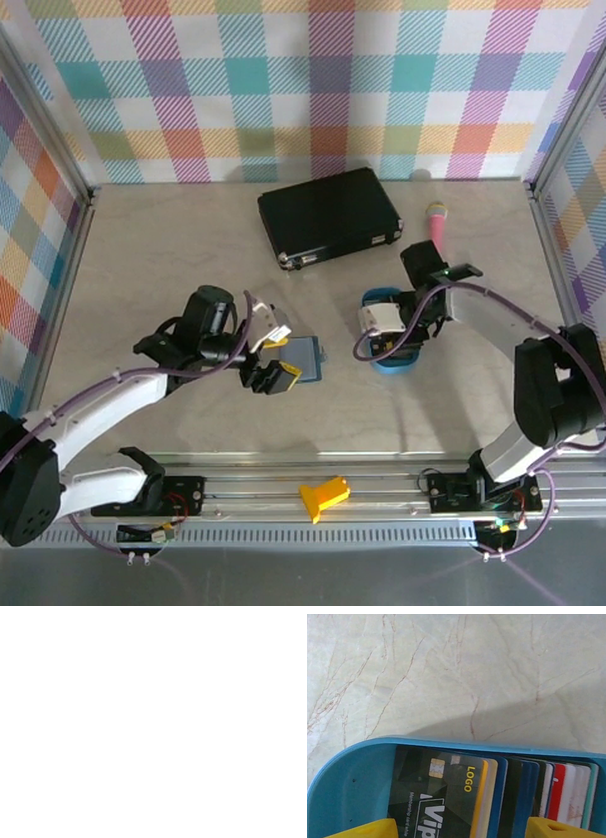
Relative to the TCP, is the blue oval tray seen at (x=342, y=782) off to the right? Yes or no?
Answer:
No.
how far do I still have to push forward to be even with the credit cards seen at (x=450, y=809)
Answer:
0.04 meters.
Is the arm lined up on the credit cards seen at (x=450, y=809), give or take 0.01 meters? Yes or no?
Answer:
No.
